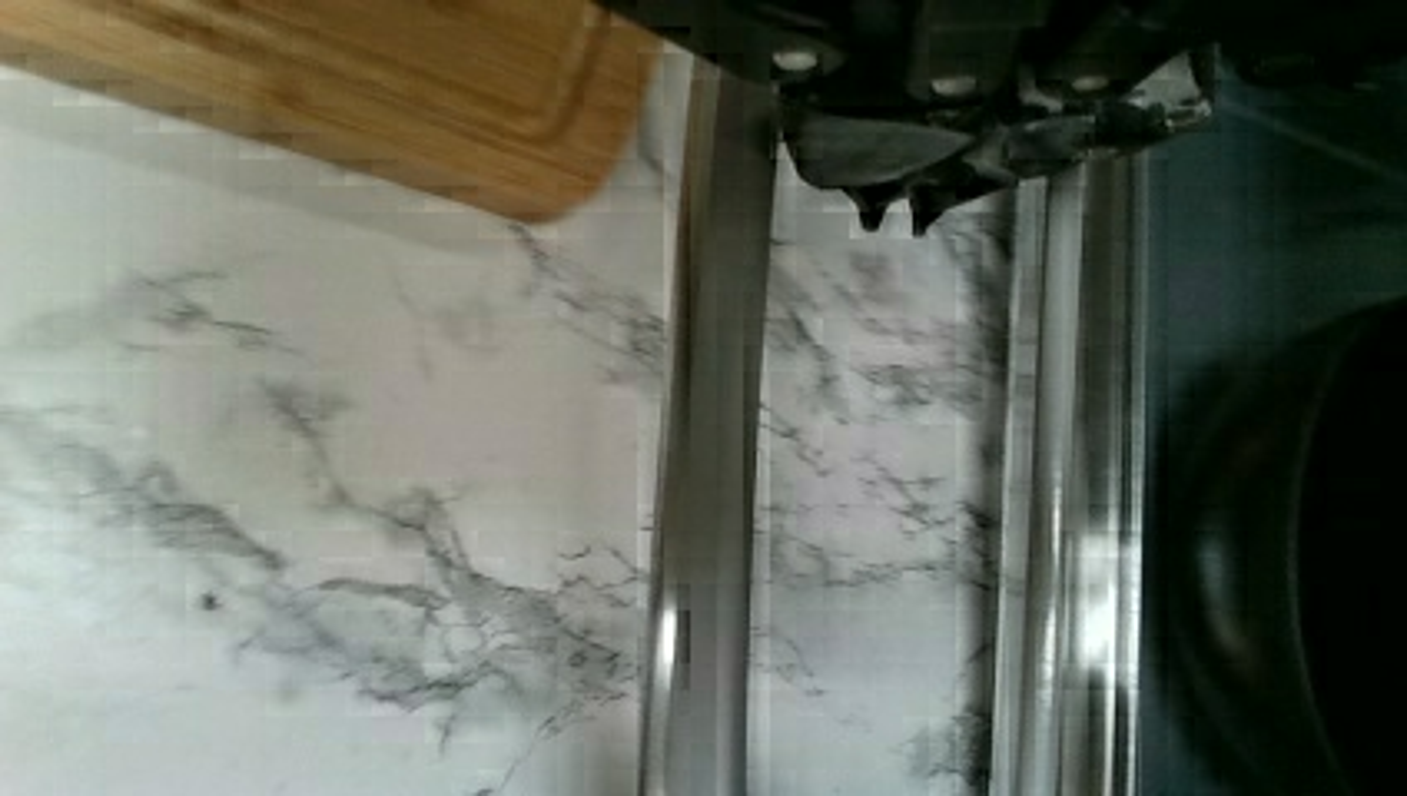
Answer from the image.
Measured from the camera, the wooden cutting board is 26.4 centimetres away.
